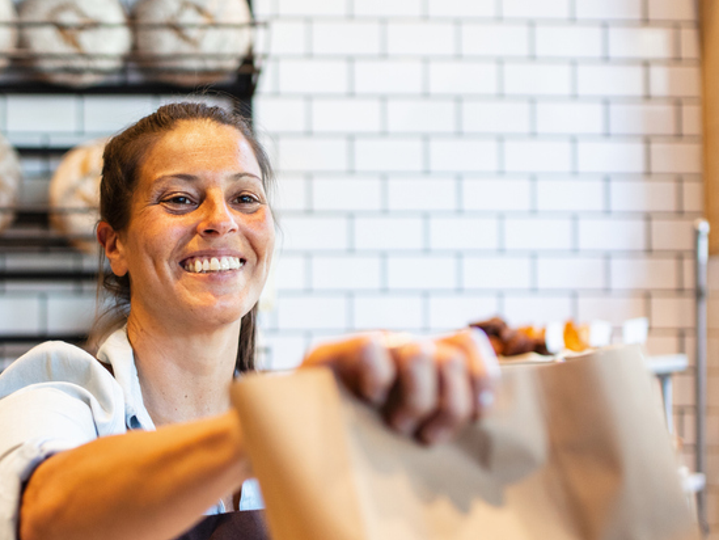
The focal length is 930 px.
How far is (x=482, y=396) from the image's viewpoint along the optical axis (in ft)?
1.84

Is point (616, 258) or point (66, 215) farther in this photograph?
point (616, 258)

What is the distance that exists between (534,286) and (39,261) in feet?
5.35

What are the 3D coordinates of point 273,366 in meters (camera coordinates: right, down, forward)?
(-0.28, 0.32, 3.06)

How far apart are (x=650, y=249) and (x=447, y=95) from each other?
879 millimetres

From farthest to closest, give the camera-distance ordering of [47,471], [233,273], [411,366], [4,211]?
1. [4,211]
2. [233,273]
3. [47,471]
4. [411,366]

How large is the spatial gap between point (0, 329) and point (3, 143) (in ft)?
1.99

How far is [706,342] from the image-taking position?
121 inches

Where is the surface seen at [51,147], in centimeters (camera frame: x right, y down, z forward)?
(-98, -39, 299)

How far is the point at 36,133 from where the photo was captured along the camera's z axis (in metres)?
3.00

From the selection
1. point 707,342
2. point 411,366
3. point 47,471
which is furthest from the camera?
point 707,342

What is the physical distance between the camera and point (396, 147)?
3187mm

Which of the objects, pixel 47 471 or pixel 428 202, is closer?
pixel 47 471

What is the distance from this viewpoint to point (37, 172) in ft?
9.76

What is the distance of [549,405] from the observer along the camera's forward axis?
0.57 metres

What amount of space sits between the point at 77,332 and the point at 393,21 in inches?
57.6

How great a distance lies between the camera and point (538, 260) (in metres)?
3.20

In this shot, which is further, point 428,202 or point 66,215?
point 428,202

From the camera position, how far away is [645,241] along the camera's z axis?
10.7 feet

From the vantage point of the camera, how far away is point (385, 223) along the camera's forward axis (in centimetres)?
316

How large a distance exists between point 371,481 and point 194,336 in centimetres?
100

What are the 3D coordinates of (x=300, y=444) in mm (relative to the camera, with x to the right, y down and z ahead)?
(-33, 99, 525)

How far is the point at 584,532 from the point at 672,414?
8.97 ft
